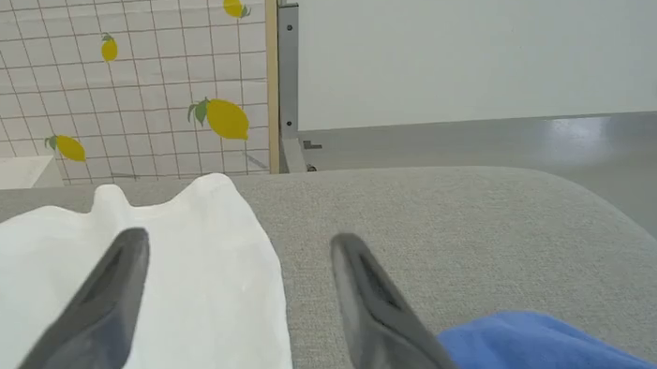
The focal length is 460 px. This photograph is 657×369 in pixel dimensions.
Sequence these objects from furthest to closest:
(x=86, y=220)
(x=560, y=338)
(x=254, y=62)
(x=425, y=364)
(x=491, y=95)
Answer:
(x=491, y=95) > (x=254, y=62) > (x=86, y=220) > (x=560, y=338) > (x=425, y=364)

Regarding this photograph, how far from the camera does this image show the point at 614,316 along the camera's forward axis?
0.32 meters

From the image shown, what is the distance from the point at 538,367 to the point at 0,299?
1.021 feet

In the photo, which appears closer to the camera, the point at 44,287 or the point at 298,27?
the point at 44,287

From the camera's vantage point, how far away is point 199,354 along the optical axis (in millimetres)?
242

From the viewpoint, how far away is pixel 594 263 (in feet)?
1.19

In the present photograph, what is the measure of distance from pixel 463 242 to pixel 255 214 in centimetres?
15.5

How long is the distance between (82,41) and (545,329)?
819 mm

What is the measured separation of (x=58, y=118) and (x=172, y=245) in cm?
69.7

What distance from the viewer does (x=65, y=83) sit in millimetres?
809

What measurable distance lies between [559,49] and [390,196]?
841 millimetres

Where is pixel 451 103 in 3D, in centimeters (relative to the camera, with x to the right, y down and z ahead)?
(26.1, -17.8, 111.6)

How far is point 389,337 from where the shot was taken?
8.1 centimetres

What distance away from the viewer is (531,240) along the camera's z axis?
378 mm

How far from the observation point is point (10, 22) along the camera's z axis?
733 millimetres

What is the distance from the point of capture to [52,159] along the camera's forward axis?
87.8 centimetres

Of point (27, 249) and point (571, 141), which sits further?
point (571, 141)

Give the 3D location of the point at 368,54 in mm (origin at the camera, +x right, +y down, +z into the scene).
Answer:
(78, -269, 1013)

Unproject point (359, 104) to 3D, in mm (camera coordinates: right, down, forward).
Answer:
(63, -177, 1075)

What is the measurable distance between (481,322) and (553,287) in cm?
8.0

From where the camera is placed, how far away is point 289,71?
939 mm

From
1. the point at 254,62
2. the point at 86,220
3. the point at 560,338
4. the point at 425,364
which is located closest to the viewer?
the point at 425,364
